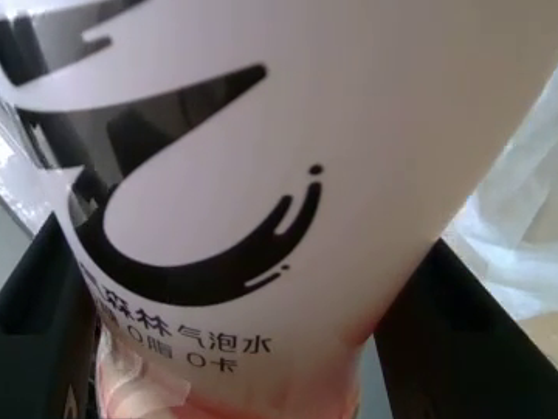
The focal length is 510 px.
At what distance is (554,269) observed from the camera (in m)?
0.46

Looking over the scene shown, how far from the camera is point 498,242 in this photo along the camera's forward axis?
52.0 centimetres

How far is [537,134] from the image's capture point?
0.55 meters

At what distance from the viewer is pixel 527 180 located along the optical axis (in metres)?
0.55

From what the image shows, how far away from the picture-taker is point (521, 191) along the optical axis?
54.2 cm

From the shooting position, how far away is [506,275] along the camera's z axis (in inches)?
19.35
